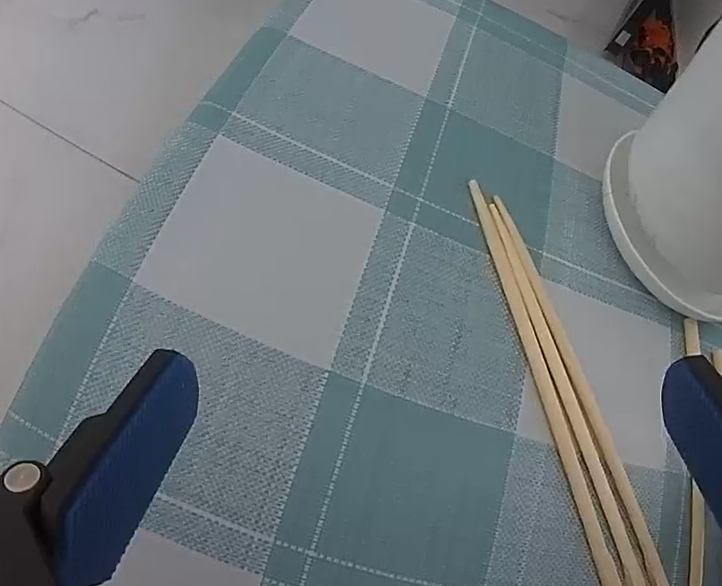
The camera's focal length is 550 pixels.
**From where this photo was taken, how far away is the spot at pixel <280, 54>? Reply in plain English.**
It's 9.5 inches away.

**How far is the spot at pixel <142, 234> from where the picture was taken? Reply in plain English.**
Looks like 7.6 inches.

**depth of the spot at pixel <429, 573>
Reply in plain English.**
6.7 inches, roughly.

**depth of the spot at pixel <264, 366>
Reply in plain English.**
I'd say 7.4 inches.

